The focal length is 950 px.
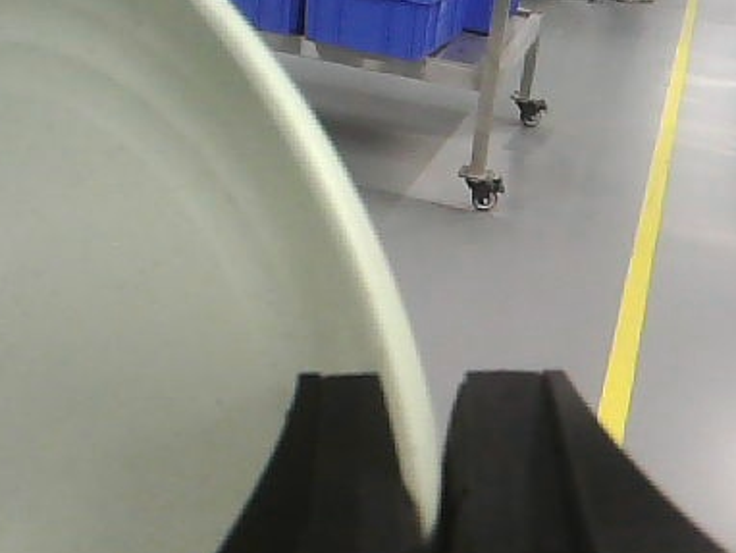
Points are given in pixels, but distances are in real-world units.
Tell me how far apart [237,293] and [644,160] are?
9.232 ft

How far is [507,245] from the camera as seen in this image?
232.9 cm

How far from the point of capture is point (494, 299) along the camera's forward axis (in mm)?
2130

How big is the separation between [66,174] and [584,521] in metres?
0.10

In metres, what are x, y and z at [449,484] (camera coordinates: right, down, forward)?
(0.008, 0.020, 0.093)

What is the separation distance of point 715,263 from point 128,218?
2362 millimetres

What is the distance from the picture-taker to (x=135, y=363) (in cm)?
15.5

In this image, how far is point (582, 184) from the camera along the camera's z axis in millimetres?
2659

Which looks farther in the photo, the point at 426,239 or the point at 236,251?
the point at 426,239

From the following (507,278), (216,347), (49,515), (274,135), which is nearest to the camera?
(274,135)

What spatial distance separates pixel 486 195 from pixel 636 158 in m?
0.63

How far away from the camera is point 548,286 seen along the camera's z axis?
7.178 ft

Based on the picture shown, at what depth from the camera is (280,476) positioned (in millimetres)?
93

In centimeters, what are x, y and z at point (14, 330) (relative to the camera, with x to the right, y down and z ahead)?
(-5.8, 0.9, 16.5)

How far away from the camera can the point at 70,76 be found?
14.8 cm

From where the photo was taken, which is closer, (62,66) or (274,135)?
(274,135)

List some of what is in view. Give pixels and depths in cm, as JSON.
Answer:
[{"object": "green plate", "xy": [68, 251], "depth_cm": 15.6}]

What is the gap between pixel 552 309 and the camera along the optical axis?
2101 mm
